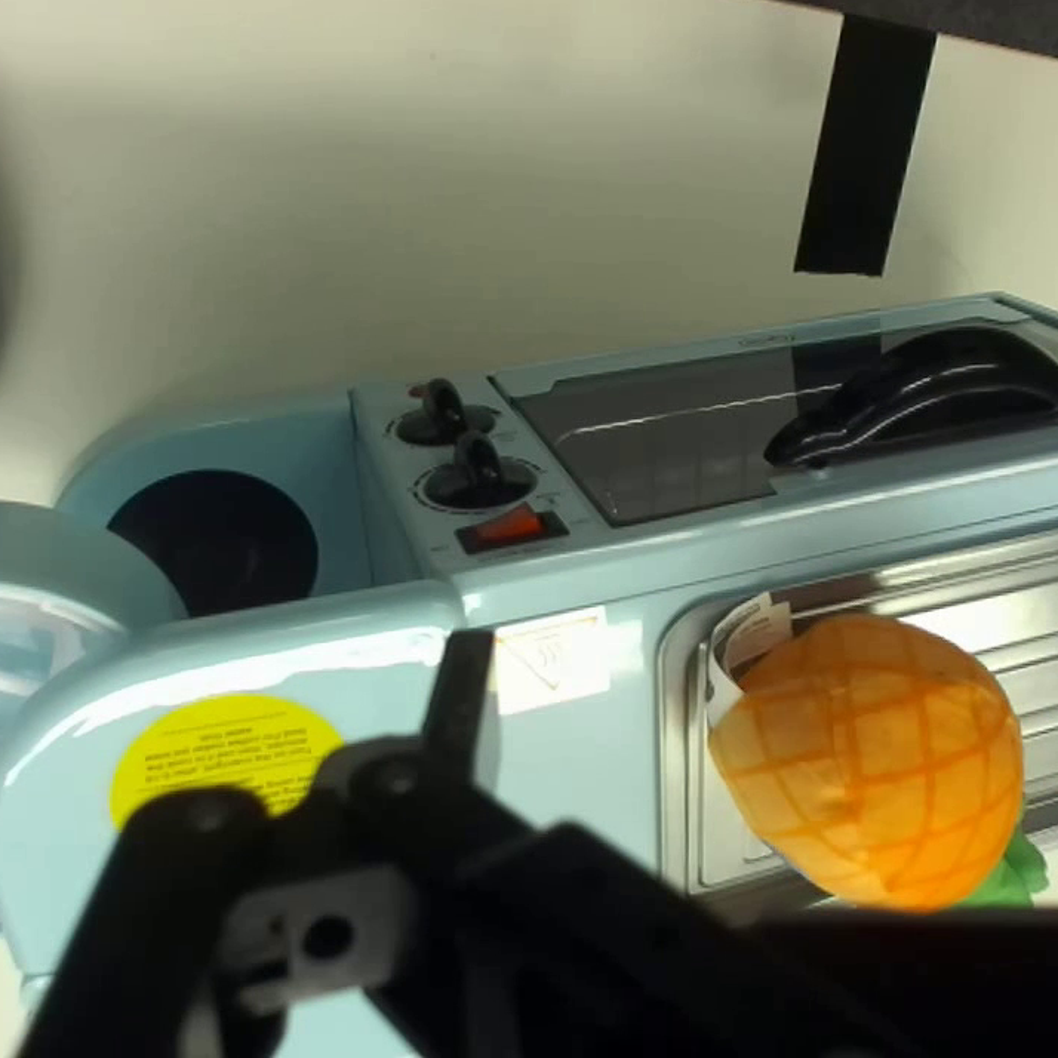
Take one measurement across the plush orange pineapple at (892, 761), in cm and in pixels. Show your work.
Actual size: about 9.4 cm
Edges: (706, 733), (1024, 782)
Size in pixels = sqrt((1024 - 706)^2 + (782 - 733)^2) = 322 px
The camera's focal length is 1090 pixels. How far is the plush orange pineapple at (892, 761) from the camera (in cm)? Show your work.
Depth = focal length * actual size / size in pixels = 1090 * 9.4 / 322 = 31.8 cm
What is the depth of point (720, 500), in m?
0.34
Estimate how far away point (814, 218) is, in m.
0.51
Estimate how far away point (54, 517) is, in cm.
33.1
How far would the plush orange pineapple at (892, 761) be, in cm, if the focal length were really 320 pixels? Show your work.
Depth = focal length * actual size / size in pixels = 320 * 9.4 / 322 = 9.3 cm
